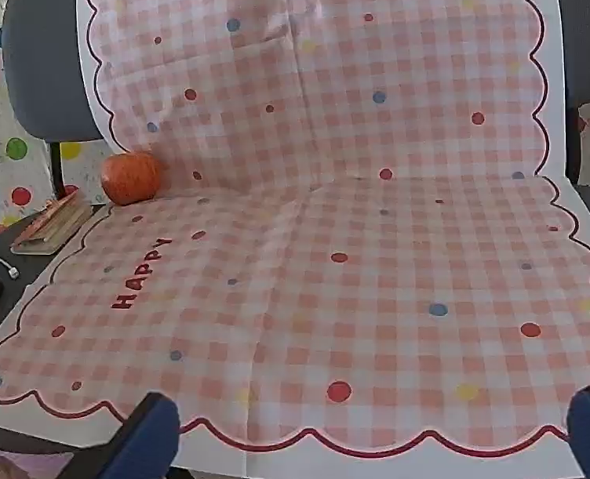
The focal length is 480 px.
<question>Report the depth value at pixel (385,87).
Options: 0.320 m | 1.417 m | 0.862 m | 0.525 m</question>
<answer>0.525 m</answer>
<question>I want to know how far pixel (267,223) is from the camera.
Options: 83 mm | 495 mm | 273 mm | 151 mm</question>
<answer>495 mm</answer>
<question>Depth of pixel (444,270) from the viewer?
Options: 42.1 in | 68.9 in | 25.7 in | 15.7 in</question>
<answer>15.7 in</answer>
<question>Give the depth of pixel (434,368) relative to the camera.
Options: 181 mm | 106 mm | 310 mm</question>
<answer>310 mm</answer>
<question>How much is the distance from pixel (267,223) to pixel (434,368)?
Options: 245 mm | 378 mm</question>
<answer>245 mm</answer>
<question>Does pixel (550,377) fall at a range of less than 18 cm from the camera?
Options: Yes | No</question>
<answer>No</answer>
